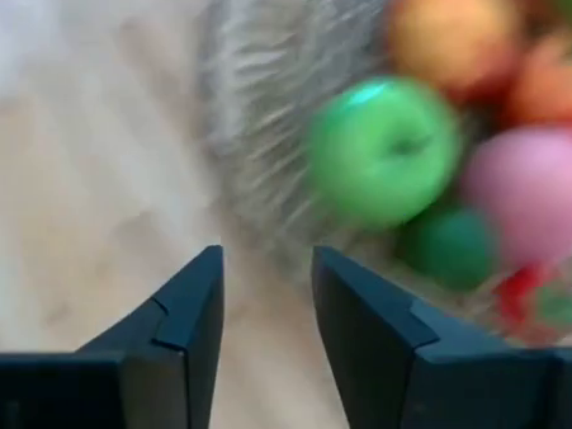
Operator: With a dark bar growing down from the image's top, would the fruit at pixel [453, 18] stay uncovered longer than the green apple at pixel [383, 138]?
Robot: no
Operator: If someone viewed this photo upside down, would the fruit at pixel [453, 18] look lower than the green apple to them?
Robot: yes
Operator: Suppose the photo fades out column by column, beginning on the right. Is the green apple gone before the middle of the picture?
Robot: yes
